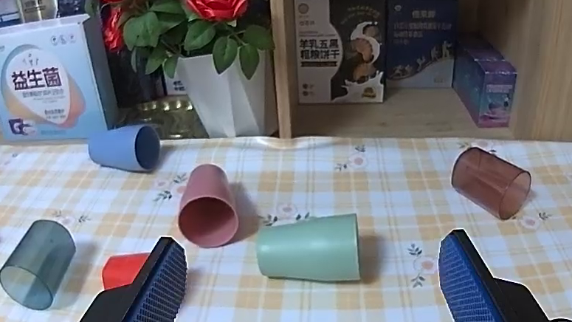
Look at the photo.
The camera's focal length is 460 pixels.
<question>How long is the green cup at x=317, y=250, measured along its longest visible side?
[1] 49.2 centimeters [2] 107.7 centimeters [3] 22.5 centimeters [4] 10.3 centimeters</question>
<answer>4</answer>
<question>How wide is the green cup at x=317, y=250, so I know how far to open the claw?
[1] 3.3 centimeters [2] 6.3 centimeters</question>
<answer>2</answer>
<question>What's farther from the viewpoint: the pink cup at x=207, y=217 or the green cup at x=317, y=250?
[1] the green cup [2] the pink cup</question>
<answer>2</answer>
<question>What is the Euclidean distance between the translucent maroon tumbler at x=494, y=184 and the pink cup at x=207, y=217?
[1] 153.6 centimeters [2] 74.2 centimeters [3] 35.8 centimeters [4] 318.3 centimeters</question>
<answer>3</answer>
